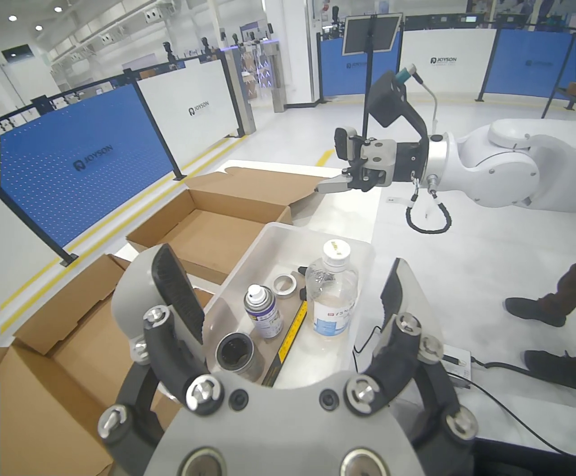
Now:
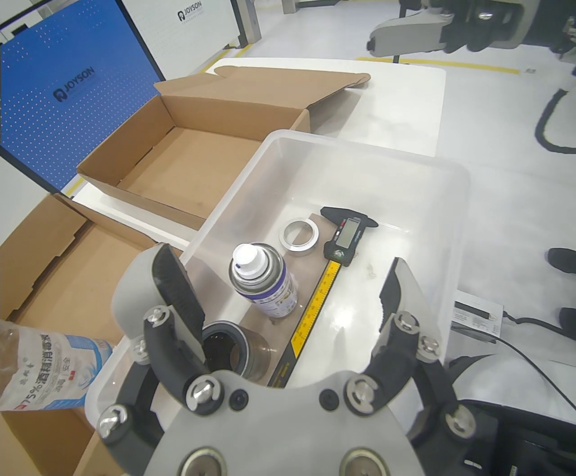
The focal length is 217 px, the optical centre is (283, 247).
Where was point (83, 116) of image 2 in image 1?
[98, 184]
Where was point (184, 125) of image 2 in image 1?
[202, 208]
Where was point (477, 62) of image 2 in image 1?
hidden
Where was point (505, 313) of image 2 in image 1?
[473, 359]
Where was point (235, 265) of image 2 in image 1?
[248, 295]
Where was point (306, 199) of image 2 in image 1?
[288, 262]
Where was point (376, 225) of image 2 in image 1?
[333, 279]
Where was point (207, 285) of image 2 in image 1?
[225, 314]
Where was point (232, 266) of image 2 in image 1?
[247, 296]
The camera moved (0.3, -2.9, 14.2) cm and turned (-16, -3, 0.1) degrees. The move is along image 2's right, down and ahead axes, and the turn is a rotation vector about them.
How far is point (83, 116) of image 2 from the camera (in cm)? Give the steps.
Match in image 1: (98, 184)
Lens distortion: too large to triangulate
Estimated depth ≈ 165.2 cm
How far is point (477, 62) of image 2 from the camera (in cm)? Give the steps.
Match in image 1: hidden, so can't triangulate
Estimated depth ≈ 165.6 cm
